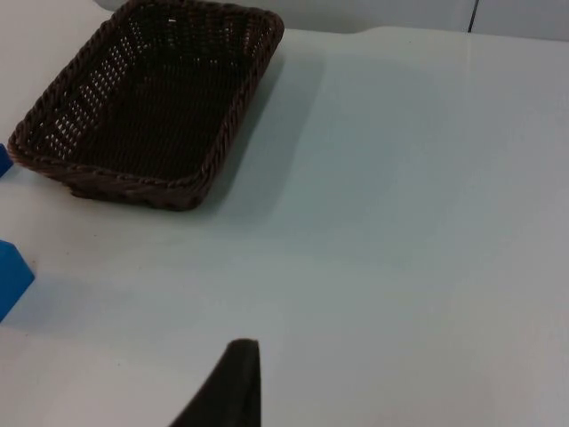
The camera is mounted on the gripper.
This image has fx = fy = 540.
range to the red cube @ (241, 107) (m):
not in frame
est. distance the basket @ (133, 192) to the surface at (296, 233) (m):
0.150
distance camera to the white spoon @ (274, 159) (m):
not in frame
